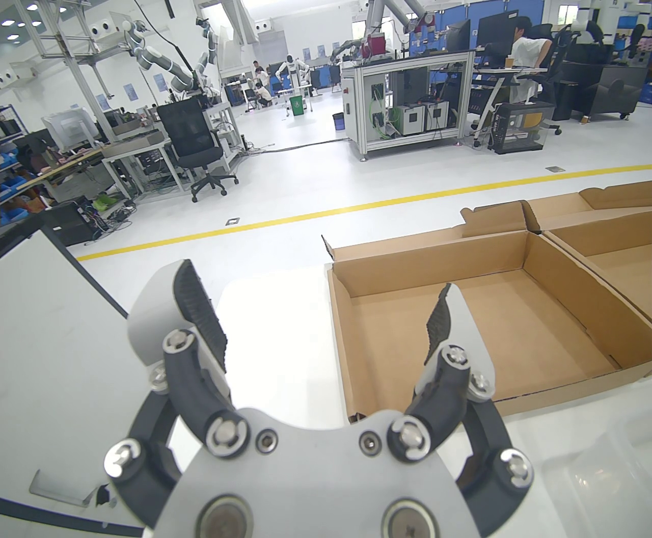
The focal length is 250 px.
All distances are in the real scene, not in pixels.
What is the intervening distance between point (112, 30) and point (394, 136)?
3.968 meters

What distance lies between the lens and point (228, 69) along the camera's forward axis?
4.216m

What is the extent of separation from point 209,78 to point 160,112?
4.816ft

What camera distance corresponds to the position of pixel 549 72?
2404mm

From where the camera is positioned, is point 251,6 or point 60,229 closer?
point 60,229

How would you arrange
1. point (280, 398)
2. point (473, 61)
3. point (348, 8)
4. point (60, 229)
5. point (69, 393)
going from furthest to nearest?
point (348, 8), point (60, 229), point (473, 61), point (69, 393), point (280, 398)

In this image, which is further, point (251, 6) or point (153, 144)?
point (251, 6)

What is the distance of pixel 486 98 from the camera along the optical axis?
8.395 ft

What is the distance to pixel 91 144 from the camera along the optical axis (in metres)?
2.966

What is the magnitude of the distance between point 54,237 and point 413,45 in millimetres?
4101

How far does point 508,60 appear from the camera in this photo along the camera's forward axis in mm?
2098

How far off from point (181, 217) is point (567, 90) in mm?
4982

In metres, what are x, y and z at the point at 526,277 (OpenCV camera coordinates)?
(0.330, 0.008, 0.370)

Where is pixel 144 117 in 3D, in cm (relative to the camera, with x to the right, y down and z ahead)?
(-244.6, -218.2, 326.7)

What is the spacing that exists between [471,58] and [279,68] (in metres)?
4.799

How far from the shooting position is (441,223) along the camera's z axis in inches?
69.37

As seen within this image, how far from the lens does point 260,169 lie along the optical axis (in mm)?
3276

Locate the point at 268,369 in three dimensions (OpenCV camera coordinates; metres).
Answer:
(-0.070, 0.138, 0.343)

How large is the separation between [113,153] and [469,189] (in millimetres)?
4006

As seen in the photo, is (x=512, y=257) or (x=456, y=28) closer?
(x=512, y=257)

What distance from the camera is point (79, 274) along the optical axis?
449mm

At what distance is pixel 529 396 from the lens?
0.699 feet

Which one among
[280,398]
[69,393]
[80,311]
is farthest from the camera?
[80,311]
